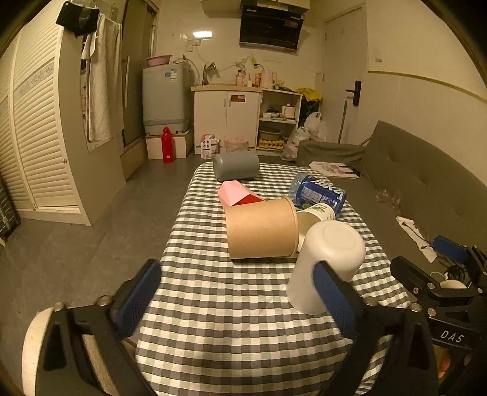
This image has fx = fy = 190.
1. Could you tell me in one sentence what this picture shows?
Black robot gripper parts reach over a table with a checked cloth and several cylindrical objects on it, in a room with cabinets and shelves at the back.
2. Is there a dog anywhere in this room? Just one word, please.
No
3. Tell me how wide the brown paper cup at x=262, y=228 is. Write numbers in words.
Nine centimetres
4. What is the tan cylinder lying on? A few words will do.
A black-and-white checked cloth
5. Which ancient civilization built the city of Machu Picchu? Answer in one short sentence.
The Inca built Machu Picchu.
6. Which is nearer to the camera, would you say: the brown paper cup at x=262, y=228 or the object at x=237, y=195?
The brown paper cup
